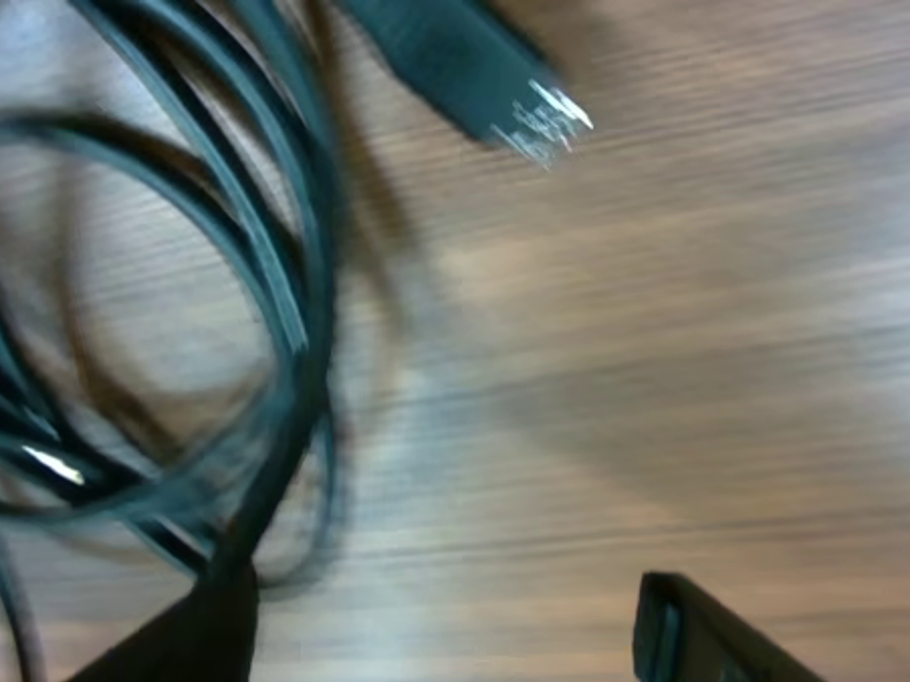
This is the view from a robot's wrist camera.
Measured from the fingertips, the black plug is 8cm away.
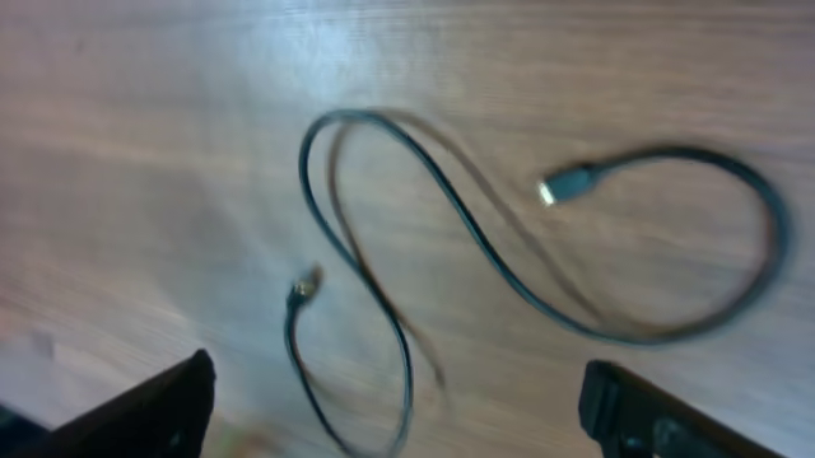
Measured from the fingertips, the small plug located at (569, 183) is 16cm away.
